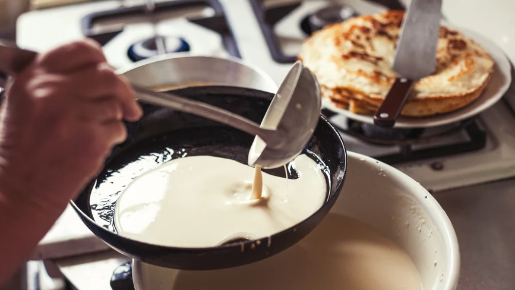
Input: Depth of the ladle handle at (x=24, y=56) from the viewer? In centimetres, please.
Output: Approx. 58.6 cm.
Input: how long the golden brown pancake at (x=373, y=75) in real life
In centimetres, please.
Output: Approx. 21.5 cm.
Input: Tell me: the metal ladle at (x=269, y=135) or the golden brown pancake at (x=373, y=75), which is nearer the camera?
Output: The metal ladle.
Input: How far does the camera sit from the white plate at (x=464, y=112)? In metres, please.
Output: Approx. 0.889 m.
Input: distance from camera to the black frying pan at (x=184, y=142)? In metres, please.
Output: Approx. 0.825 m.
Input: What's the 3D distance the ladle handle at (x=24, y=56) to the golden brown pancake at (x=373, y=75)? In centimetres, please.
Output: Approx. 45.3 cm.
